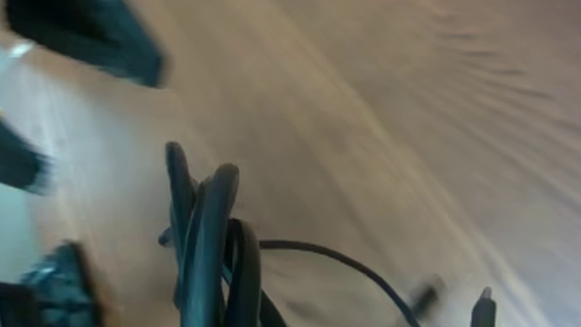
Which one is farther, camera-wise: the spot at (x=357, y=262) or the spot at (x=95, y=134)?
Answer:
the spot at (x=95, y=134)
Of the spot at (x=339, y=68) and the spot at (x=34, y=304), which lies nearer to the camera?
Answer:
the spot at (x=34, y=304)
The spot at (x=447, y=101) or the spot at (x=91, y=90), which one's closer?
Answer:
the spot at (x=447, y=101)
